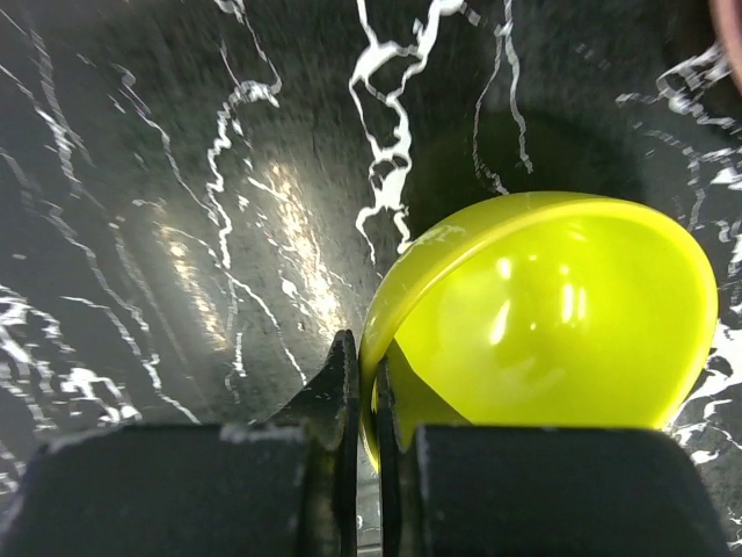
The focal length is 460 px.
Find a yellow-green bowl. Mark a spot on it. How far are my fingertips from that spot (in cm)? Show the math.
Where the fingertips would meet: pixel (370, 342), depth ≈ 14.9 cm
Yellow-green bowl: pixel (542, 308), depth ≈ 17.7 cm
Ahead = object depth − fingertip depth = 17.7 − 14.9 = 2.8 cm
Right of the fingertips ≈ 6.7 cm
Down from the fingertips ≈ -1.0 cm
Straight-line distance = √(ahead² + right² + down²) = √(2.8² + 6.7² + (-1.0)²) = 7.3 cm
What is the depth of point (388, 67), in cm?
15.5
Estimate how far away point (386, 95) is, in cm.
16.0
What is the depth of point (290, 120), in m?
0.17
